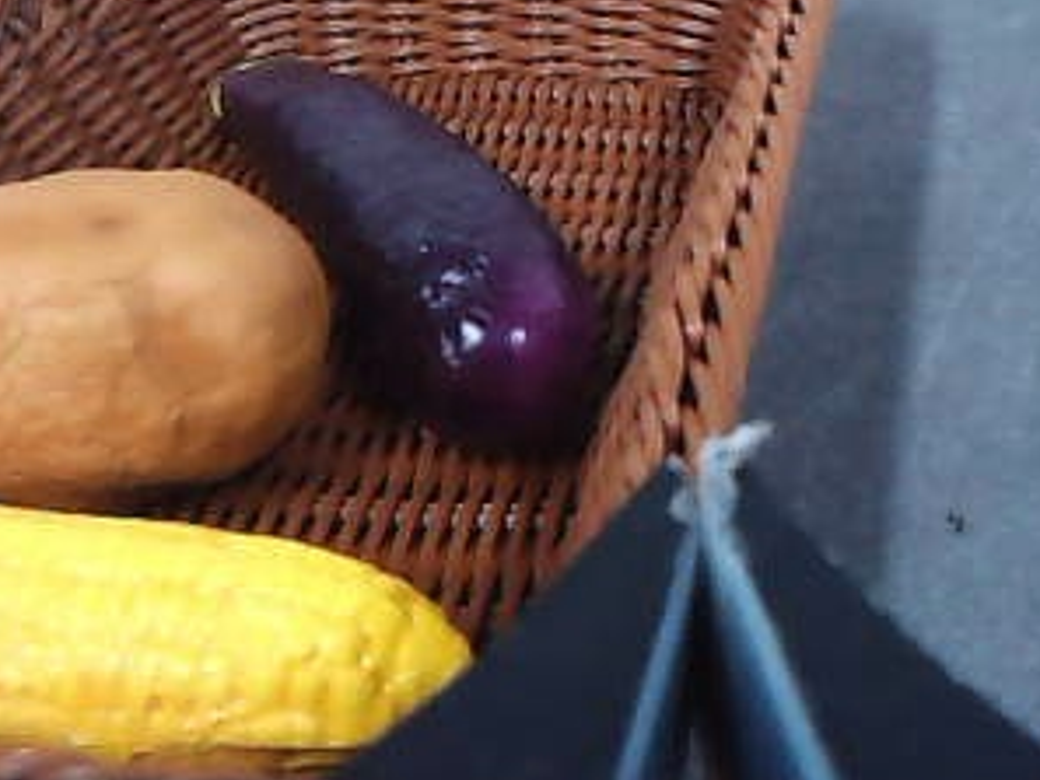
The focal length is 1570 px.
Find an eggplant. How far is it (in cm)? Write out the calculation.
Pixel: (418, 250)
Opposite edges: (341, 296), (523, 191)
Span in the image = sqrt((523 - 341)^2 + (296 - 191)^2) = 210 px
Real span: about 3.8 cm
Depth = focal length * real span / span in the image = 1570 * 3.8 / 210 = 28.4 cm
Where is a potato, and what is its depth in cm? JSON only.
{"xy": [50, 334], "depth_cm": 25.0}
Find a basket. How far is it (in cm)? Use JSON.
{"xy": [730, 106], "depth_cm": 31.0}
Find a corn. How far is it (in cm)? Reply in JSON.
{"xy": [12, 610], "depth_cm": 21.8}
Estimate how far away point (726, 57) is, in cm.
39.2
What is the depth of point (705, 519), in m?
0.115
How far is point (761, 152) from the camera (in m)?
0.284
